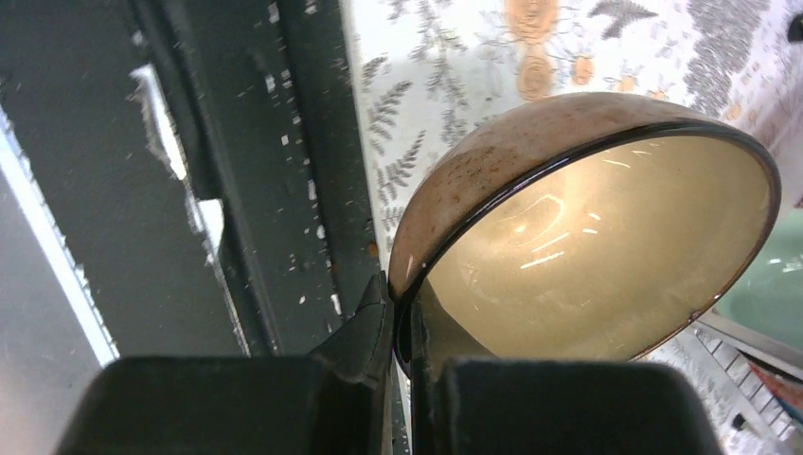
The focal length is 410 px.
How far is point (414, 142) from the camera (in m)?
0.24
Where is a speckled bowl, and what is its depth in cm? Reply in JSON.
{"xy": [589, 218], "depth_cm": 17.3}
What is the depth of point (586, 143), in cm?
9.5
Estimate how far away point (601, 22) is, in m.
0.27
